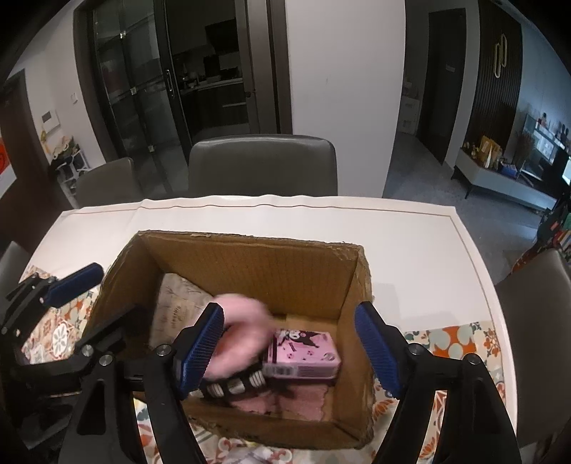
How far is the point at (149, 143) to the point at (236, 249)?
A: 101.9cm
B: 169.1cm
B
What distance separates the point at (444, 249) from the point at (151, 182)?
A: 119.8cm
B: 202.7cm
B
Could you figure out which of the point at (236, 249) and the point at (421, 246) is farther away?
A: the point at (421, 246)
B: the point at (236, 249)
A
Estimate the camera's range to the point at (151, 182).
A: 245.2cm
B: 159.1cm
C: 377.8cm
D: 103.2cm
B
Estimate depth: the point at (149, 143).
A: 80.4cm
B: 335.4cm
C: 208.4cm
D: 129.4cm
D
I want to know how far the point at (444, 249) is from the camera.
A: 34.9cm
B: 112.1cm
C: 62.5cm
A
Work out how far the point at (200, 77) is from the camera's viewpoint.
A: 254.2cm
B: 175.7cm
A
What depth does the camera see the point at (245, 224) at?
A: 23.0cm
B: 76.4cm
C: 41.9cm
C
